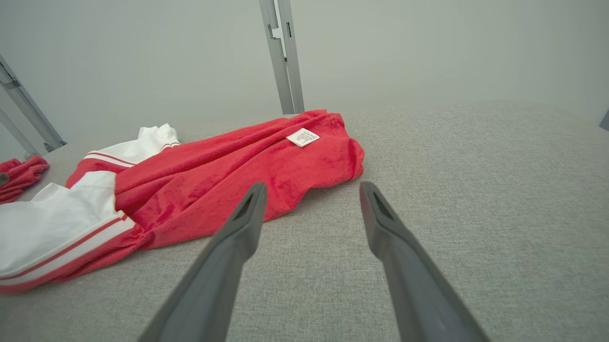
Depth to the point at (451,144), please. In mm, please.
About 295 mm
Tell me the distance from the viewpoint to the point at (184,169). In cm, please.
About 26.4 cm
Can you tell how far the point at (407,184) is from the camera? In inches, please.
About 9.6 in
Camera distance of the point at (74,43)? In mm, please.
About 725 mm
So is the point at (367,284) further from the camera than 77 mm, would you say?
Yes
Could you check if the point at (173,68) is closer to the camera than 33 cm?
No
